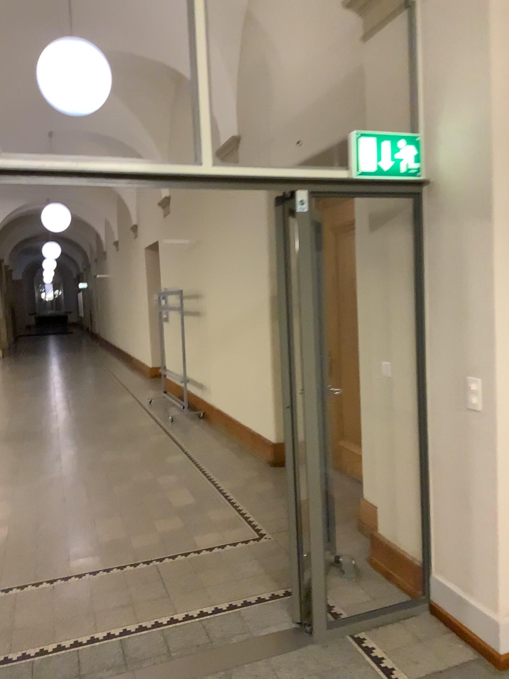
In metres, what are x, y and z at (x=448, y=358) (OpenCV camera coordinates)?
(0.91, 0.12, 2.62)

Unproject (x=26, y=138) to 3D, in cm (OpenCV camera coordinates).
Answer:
(-87, -74, 215)

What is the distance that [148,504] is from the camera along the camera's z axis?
444cm

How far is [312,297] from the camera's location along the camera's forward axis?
8.40ft

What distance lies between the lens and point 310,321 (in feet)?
8.43

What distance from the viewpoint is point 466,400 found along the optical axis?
2500 millimetres

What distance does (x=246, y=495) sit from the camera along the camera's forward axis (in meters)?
4.53

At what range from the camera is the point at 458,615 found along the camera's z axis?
8.76 feet

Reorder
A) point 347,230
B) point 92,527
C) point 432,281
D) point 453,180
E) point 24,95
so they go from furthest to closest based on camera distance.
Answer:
point 92,527, point 347,230, point 432,281, point 453,180, point 24,95

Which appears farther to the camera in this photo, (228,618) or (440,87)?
(228,618)

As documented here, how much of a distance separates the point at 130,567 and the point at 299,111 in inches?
135

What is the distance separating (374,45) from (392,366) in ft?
5.61

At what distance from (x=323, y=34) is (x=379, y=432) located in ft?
8.92

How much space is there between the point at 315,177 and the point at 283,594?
220cm

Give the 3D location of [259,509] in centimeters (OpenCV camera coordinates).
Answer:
(5, 134, 426)

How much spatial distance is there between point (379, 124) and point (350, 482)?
187 centimetres

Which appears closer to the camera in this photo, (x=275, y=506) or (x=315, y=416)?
(x=315, y=416)

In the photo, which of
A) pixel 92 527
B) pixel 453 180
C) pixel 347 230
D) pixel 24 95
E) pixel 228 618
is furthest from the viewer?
pixel 92 527

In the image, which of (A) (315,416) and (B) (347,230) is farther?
(B) (347,230)

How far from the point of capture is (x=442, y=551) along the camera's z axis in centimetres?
276

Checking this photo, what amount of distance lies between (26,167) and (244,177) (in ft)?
2.85

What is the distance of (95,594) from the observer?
315 cm

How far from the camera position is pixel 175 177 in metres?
2.35
